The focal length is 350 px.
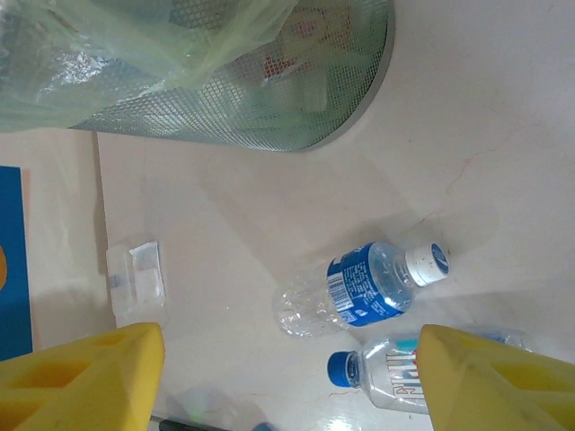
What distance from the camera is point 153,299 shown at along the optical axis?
60.1 cm

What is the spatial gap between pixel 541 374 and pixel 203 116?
0.733 ft

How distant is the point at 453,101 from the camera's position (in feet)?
0.95

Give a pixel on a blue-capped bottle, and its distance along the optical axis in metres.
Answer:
[395,373], 0.267 metres

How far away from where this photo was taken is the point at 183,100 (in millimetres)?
215

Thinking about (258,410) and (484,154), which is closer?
(484,154)

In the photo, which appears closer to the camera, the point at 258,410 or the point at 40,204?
the point at 258,410

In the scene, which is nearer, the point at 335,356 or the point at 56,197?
the point at 335,356

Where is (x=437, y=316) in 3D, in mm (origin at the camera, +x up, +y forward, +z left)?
(-86, 298, -129)

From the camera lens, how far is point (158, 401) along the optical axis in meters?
0.60

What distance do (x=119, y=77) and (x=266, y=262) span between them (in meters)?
0.30

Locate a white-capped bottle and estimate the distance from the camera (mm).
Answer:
(364, 287), 274 mm

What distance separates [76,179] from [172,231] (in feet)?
1.22

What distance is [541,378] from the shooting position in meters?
0.07

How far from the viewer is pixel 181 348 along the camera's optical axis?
552mm

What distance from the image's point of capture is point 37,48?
140 mm

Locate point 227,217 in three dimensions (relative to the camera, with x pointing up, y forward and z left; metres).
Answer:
(-0.003, 0.477, 0.078)

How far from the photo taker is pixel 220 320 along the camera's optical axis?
1.599 ft

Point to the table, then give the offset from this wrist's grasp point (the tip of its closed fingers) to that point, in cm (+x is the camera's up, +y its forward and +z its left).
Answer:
(503, 134), offset (9.6, 17.2, -16.4)

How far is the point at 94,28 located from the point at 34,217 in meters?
0.71
